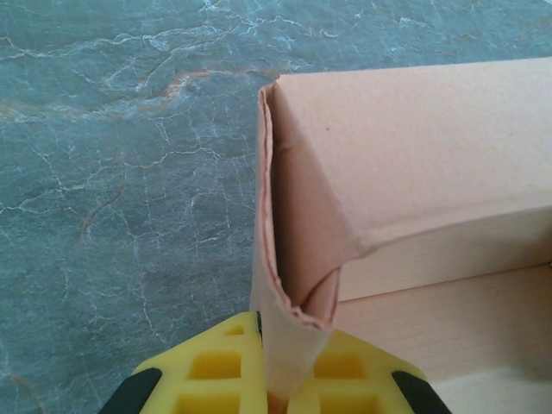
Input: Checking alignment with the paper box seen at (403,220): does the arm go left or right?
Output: right
